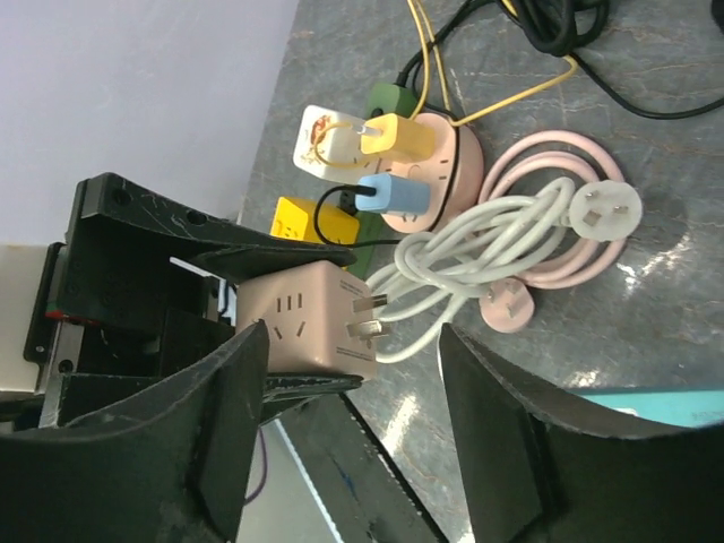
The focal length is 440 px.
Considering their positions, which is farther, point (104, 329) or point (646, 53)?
point (646, 53)

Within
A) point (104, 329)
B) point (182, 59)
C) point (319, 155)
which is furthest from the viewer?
point (182, 59)

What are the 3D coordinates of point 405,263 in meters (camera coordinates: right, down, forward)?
(0.032, -0.006, 0.308)

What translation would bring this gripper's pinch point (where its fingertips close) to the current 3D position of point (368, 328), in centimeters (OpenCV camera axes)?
(0.6, 0.7, 7.3)

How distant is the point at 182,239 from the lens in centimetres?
19.9

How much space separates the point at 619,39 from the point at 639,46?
15 mm

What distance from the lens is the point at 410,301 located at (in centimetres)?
40.6

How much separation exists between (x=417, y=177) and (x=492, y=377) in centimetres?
29.0

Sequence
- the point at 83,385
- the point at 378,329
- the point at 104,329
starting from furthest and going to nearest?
the point at 378,329
the point at 104,329
the point at 83,385

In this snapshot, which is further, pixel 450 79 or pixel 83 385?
pixel 450 79

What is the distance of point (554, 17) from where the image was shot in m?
0.301

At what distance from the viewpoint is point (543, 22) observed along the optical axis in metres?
0.299

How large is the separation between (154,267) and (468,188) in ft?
0.774

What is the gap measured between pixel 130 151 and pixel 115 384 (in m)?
0.607

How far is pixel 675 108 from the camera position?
0.811 feet

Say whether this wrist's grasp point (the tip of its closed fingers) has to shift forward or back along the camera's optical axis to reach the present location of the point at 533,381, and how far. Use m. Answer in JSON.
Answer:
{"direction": "back", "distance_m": 0.055}

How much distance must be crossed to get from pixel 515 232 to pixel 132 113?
60.4 cm

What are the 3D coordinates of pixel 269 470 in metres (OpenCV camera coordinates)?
(-0.123, 0.270, 0.602)

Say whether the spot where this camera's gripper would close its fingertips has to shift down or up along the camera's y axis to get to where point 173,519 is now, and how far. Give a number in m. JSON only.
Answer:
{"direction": "down", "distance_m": 0.021}

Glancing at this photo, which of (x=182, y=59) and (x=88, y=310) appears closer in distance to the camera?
(x=88, y=310)

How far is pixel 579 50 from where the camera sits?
0.292 m

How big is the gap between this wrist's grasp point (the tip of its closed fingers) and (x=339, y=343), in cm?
6.1

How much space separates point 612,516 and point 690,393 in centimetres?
20.1

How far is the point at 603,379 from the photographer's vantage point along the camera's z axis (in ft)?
0.886

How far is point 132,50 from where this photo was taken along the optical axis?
23.78 inches

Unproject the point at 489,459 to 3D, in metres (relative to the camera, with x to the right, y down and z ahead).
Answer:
(0.028, 0.041, 0.097)

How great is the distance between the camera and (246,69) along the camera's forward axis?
690 mm
